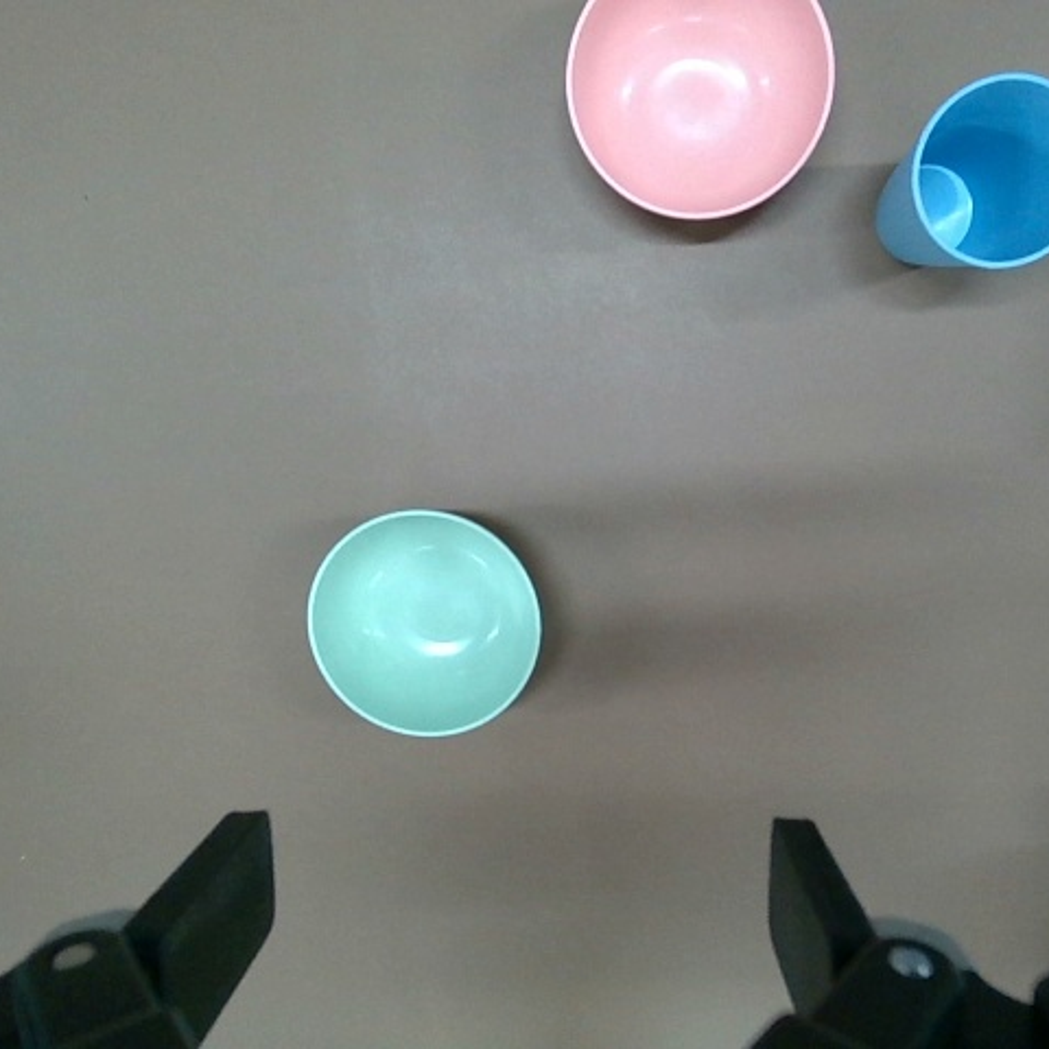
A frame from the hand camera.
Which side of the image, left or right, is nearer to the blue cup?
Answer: right
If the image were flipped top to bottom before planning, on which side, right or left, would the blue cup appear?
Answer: right
